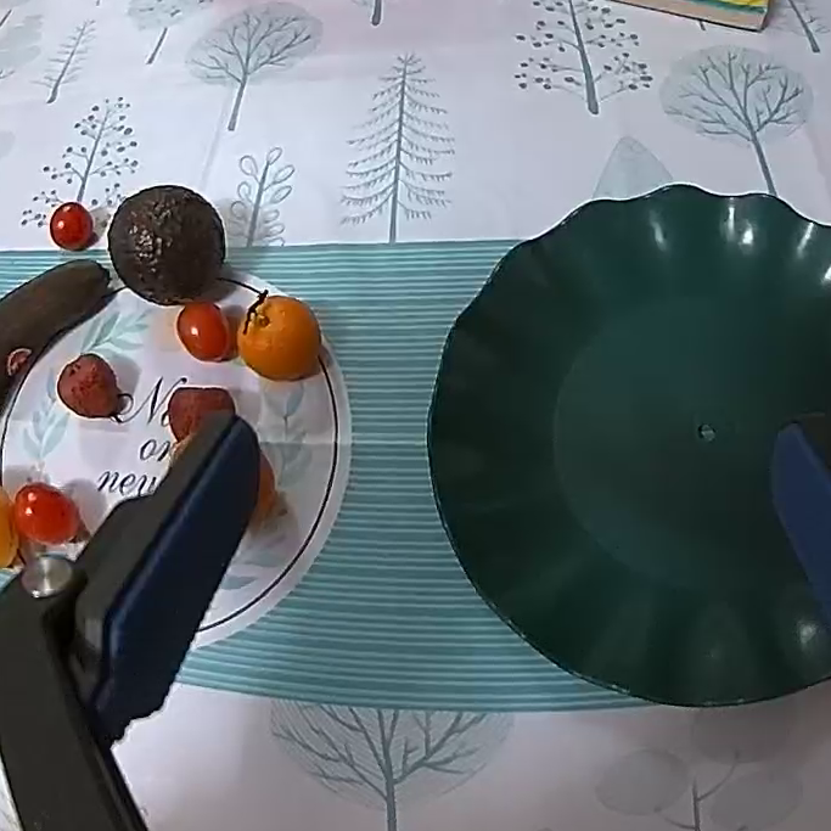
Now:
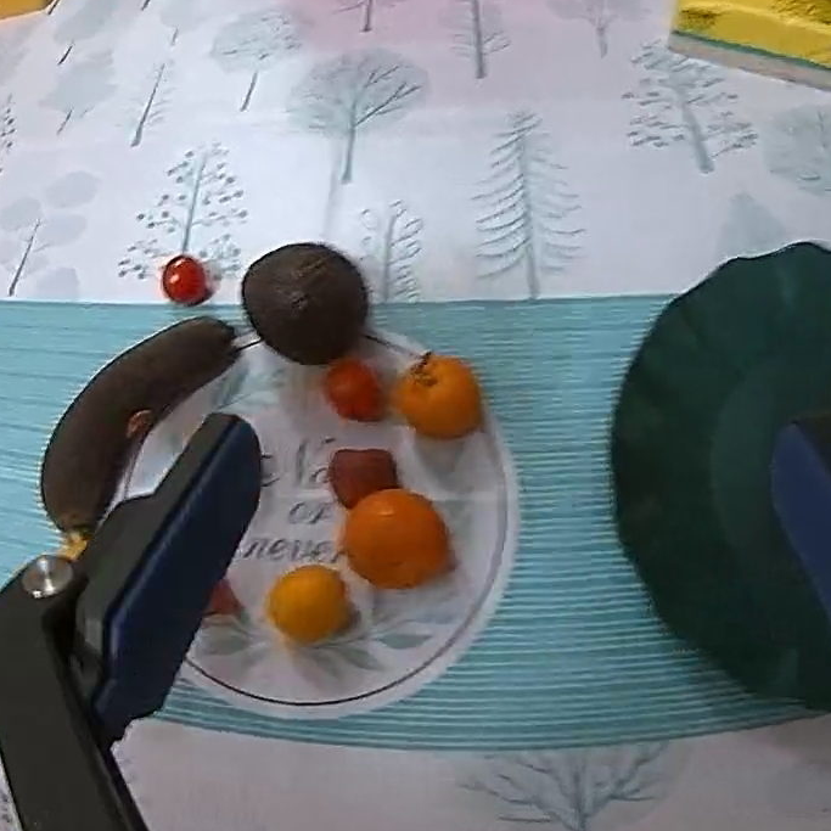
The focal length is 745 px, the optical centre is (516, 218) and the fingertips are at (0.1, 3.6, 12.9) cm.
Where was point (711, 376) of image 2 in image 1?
[562, 325]
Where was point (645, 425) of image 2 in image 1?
[477, 373]
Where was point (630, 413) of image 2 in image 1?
[461, 359]
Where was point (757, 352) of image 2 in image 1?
[618, 301]
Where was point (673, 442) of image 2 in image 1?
[511, 393]
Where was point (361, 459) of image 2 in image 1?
[198, 397]
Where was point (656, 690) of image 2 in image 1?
[475, 657]
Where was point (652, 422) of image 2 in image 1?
[487, 371]
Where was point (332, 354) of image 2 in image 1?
[184, 295]
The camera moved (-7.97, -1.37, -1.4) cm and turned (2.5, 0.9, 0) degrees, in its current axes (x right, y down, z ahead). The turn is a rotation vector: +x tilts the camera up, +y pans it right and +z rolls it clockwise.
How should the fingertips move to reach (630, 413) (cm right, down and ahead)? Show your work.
Match in image 1: (461, 359)
Lens distortion: small
Corrected for the turn = (461, 359) rotated by (-2.5, -0.9, 0) degrees = (449, 393)
Parallax in x = 449 - 630 = -181 px
Pixels from centre = 449 - 516 = -67 px
Depth = (focal length * move right - pixels from centre * move ahead) / parallax = (745 * (-7.97) - (-67) * (-1.4)) / (-181) = (-5937.65 - 93.8) / (-181) = -6031.45 / (-181) = 33.3 cm
Right of the camera ~ 5.3 cm
Down from the camera ~ 9.0 cm
Offset = (right, down, depth) - fingertips = (5.3, 9.0, 33.3) - (0.1, 3.6, 12.9) = (5.2, 5.4, 20.4) cm
Between the fingers? no
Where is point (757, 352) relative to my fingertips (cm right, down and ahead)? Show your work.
Match in image 1: (618, 301)
Lens distortion: too large to triangulate
Depth ~ 36.1 cm
Right of the camera ~ 12.2 cm
Down from the camera ~ 6.8 cm
Offset = (right, down, depth) - fingertips = (12.2, 6.8, 36.1) - (0.1, 3.6, 12.9) = (12.1, 3.2, 23.2) cm
Between the fingers? no
